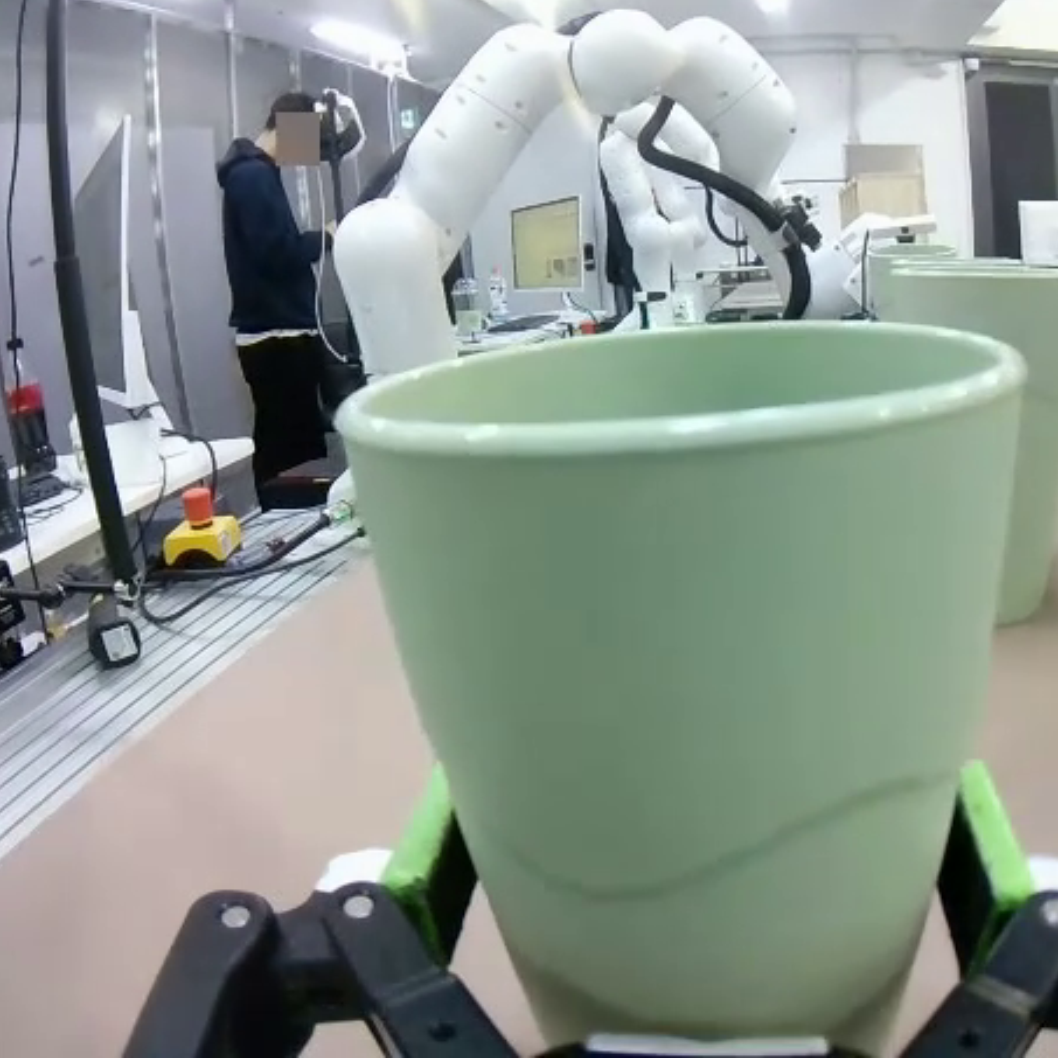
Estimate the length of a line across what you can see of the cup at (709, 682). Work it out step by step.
Physical span ≈ 6.1 cm
Edges: (408, 678), (985, 687)
Span in pixels = √((985 - 408)² + (687 - 678)²) = 577 px
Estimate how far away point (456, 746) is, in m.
0.083
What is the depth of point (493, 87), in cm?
77.5
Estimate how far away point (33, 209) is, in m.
2.907
